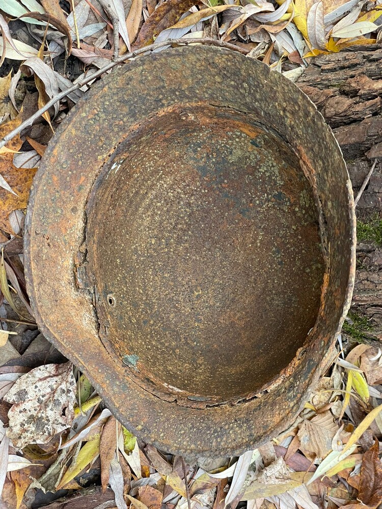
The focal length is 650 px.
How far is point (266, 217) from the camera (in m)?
0.430
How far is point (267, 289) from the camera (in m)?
0.438
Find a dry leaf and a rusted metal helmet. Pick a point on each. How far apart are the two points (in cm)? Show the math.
Dry leaf: at (41, 404), depth ≈ 51.6 cm
Rusted metal helmet: at (193, 248), depth ≈ 45.1 cm
Offset across the image ≈ 17.3 cm
Depth offset = 51.6 − 45.1 = 6.5 cm
Total distance = √(offset across the image² + depth offset²) = √(17.3² + 6.5²) = 18.5 cm
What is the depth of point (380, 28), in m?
0.519
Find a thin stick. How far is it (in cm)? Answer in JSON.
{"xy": [364, 184], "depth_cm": 41.7}
